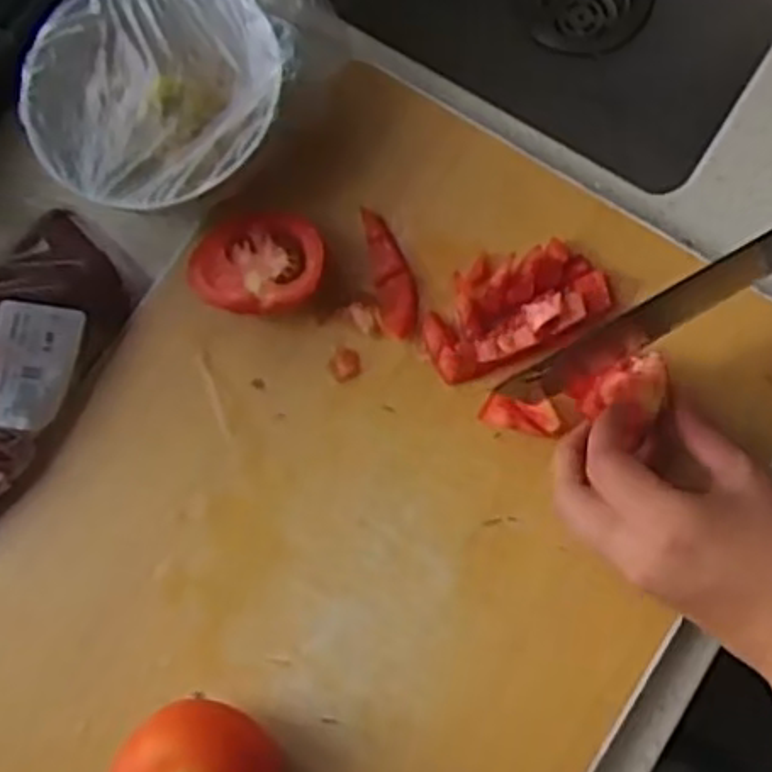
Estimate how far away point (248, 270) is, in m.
0.451
